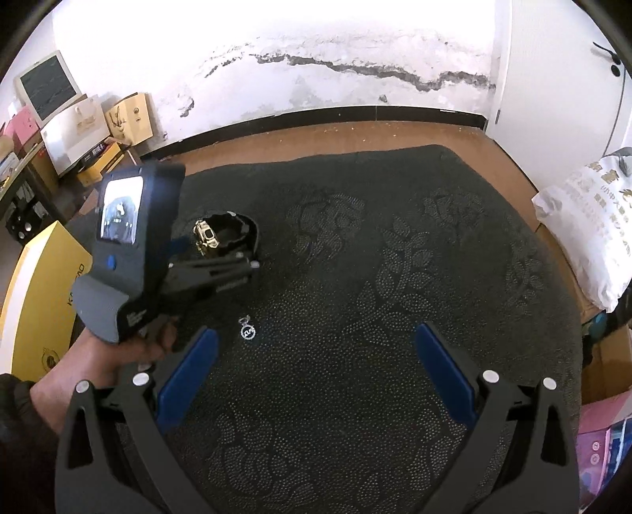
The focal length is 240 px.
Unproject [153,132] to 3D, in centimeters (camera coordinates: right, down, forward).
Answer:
(-115.8, -89.4, 124.3)

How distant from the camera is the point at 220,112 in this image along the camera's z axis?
1.23 meters

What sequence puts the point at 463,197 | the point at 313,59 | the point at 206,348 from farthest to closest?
1. the point at 313,59
2. the point at 463,197
3. the point at 206,348

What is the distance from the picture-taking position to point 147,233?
0.11m

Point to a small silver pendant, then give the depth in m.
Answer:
(247,331), 0.205 m

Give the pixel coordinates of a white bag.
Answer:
(592, 222)

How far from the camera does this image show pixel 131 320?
4.13 inches

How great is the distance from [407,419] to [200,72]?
1660 millimetres

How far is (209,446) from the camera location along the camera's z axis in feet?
0.48

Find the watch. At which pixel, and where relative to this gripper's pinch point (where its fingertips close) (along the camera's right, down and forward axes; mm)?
[211, 235], offset (-105, -60, 92)

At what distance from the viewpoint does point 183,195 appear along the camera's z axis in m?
0.34

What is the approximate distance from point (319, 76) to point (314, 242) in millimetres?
1324

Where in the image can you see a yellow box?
(35, 300)

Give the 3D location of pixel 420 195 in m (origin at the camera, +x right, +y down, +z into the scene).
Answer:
(0.130, -0.081, 0.280)

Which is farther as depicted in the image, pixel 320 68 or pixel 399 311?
pixel 320 68

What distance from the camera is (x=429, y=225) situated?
0.25 m

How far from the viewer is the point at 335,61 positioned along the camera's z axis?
101.3 cm

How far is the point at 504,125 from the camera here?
0.99m

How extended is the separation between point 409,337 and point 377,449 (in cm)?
9.7

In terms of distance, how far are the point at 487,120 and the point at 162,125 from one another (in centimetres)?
223.3

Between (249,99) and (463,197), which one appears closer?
(463,197)
